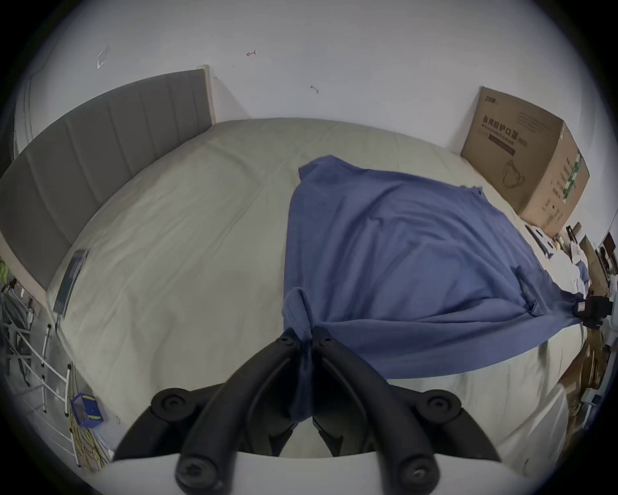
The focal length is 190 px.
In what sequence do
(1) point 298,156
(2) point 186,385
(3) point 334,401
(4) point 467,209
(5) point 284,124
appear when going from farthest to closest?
(5) point 284,124 > (1) point 298,156 > (4) point 467,209 > (2) point 186,385 > (3) point 334,401

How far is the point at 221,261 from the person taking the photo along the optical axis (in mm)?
221

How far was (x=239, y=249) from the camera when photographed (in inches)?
9.23

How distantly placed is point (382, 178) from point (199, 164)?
45.6 centimetres

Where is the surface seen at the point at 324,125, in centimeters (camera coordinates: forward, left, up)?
(70.6, -6.7, 53.6)

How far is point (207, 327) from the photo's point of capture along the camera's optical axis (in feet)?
0.537

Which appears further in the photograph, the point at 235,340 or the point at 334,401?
the point at 235,340

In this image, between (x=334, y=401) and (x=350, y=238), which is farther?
(x=350, y=238)

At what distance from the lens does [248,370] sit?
62 mm

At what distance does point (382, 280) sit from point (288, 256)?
109 mm

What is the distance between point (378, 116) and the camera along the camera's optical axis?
78.4 cm

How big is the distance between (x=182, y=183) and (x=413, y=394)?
497 millimetres

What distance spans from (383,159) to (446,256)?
385 mm

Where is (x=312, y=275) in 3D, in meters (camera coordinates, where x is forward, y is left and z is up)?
(0.187, -0.004, -0.028)

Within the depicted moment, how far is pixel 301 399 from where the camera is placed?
0.078m

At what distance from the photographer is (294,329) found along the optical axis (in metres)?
0.099

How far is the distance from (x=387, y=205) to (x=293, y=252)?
0.155m

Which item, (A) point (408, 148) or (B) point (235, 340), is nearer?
(B) point (235, 340)

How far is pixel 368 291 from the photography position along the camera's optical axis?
17.5 centimetres

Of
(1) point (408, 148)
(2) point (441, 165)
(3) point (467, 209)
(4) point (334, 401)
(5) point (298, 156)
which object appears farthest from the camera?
(1) point (408, 148)

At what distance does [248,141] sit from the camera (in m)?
0.529

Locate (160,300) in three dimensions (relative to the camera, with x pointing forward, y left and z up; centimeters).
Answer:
(17.6, 18.3, -6.5)

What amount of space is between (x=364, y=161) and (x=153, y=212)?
0.512 m
